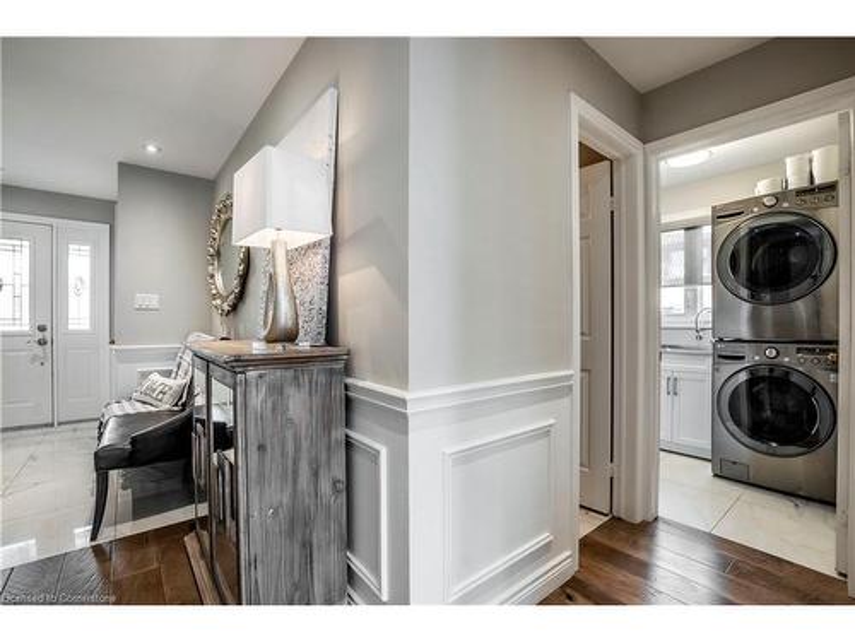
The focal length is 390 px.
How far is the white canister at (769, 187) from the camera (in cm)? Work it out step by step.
Edge pixels: (754, 188), (783, 183)
Real span ≈ 19.4 cm
Span in the image = √((783 - 754)² + (188 - 183)²) = 29 px
Distance = focal length × real span / span in the image = 390 × 19.4 / 29 = 260.9 cm
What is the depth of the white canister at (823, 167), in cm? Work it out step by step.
Edge pixels: (825, 145), (825, 182)
Real span ≈ 20.6 cm
Span in the image = 182 - 145 = 37 px
Distance = focal length × real span / span in the image = 390 × 20.6 / 37 = 217.1 cm
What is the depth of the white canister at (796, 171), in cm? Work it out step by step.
Edge pixels: (798, 154), (798, 188)
Real span ≈ 20.5 cm
Span in the image = 188 - 154 = 34 px
Distance = focal length × real span / span in the image = 390 × 20.5 / 34 = 235.1 cm
